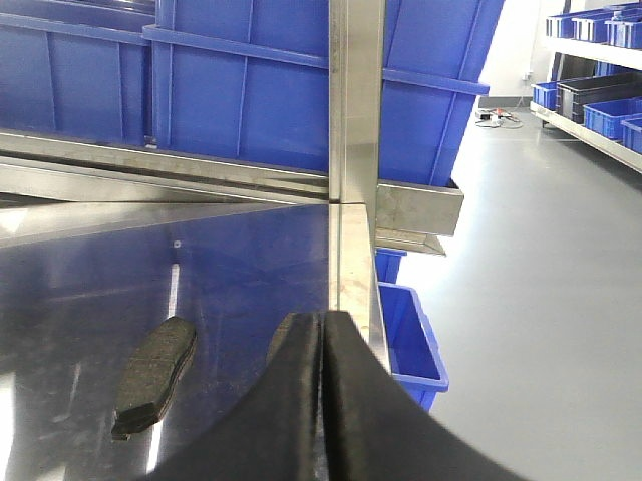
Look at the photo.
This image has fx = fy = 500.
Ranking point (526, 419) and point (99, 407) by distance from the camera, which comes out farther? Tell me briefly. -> Farther: point (526, 419)
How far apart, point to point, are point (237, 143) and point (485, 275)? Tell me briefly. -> Roughly 161.1 cm.
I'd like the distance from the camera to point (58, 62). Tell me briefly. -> 71.6 cm, roughly.
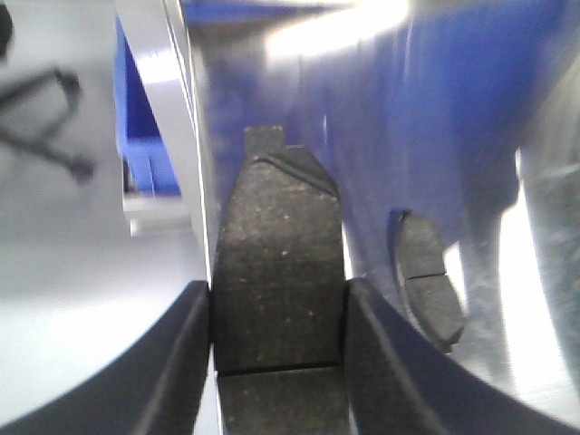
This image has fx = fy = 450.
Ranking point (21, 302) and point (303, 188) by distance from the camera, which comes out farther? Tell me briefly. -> Farther: point (21, 302)
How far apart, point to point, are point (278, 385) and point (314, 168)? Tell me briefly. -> Roughly 5.8 cm.
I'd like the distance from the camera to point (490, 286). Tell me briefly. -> 34.7 cm, roughly.
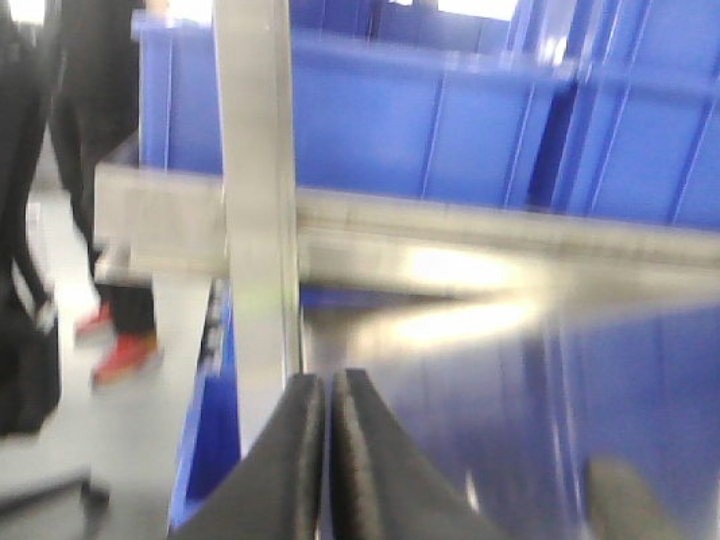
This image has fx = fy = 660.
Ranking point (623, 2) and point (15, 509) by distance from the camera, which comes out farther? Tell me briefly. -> Farther: point (15, 509)
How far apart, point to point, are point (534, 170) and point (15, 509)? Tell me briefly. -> Roughly 127.4 cm.
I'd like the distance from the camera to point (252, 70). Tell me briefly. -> 54.9 cm, roughly.
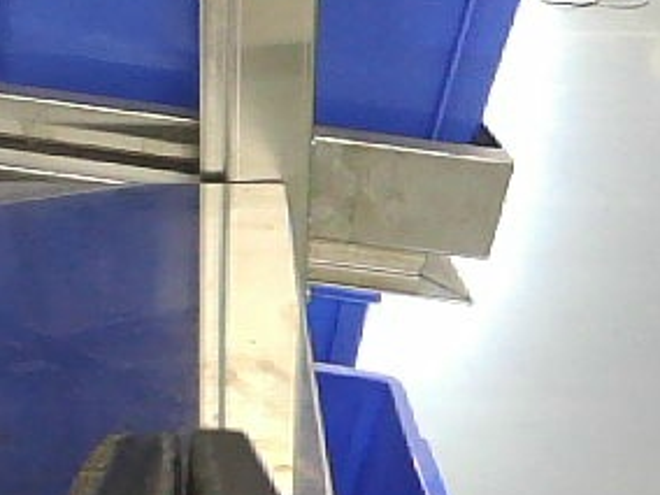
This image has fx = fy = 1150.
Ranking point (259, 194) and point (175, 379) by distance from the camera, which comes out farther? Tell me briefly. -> Farther: point (259, 194)
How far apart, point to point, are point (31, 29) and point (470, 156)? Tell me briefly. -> Roughly 28.3 cm.
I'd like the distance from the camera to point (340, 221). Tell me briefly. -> 73.4 cm, roughly.
